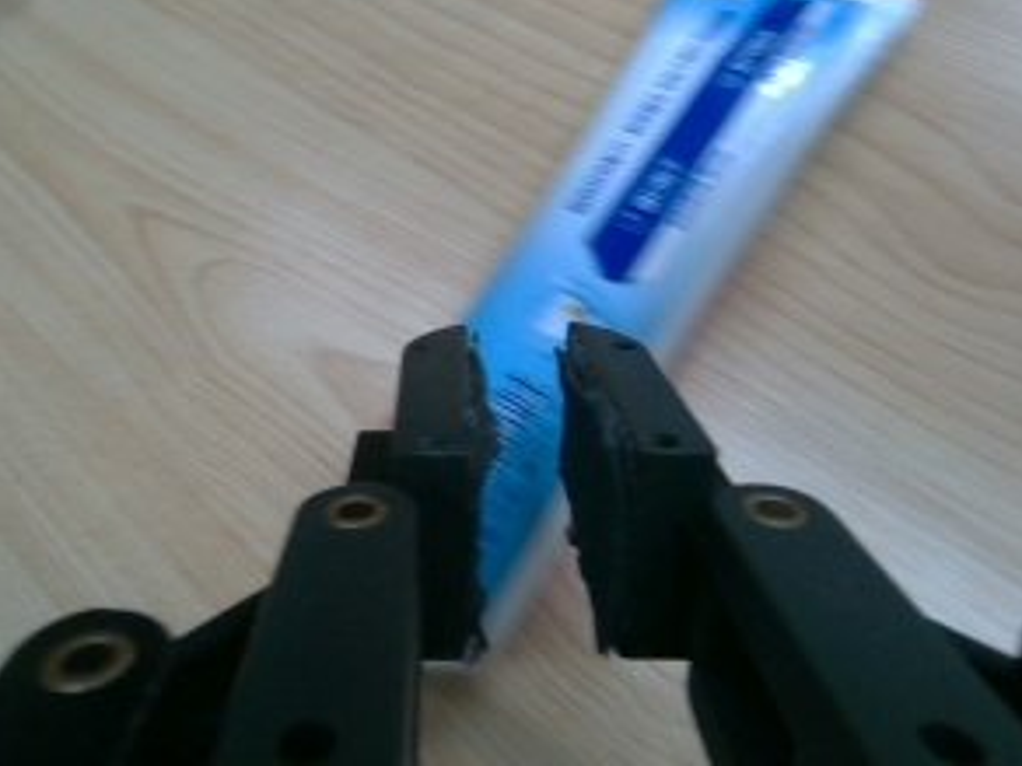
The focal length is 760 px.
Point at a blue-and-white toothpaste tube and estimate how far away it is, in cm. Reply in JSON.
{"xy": [768, 40], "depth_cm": 17.6}
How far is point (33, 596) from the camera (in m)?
0.163
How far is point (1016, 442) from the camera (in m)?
0.147
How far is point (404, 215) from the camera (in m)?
0.193
